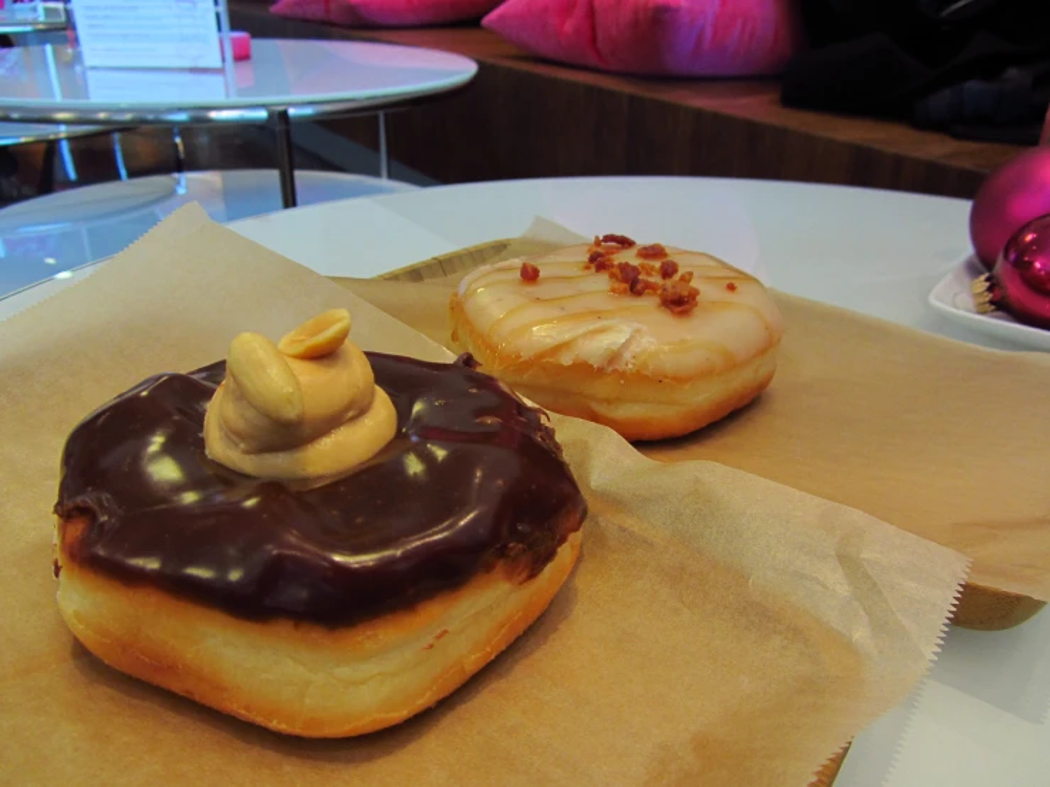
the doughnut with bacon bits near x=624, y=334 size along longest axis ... 81 mm
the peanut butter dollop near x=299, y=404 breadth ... 34 mm
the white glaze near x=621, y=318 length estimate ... 80 mm
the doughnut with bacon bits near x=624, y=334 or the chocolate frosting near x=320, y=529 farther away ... The doughnut with bacon bits
